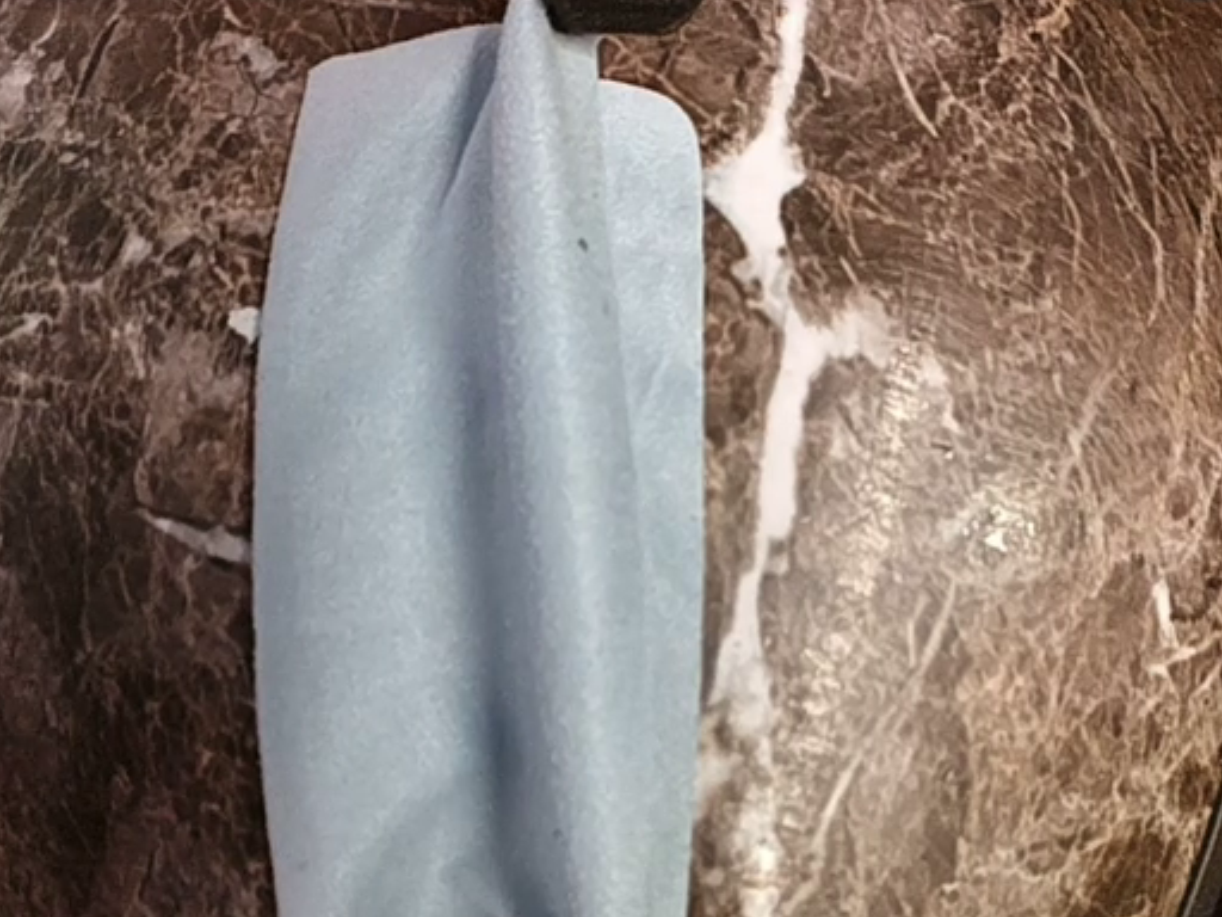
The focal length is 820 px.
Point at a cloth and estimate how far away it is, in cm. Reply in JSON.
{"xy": [476, 538], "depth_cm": 10.2}
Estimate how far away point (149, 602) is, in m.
0.104
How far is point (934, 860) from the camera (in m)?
0.108
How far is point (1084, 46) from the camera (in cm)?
11.5
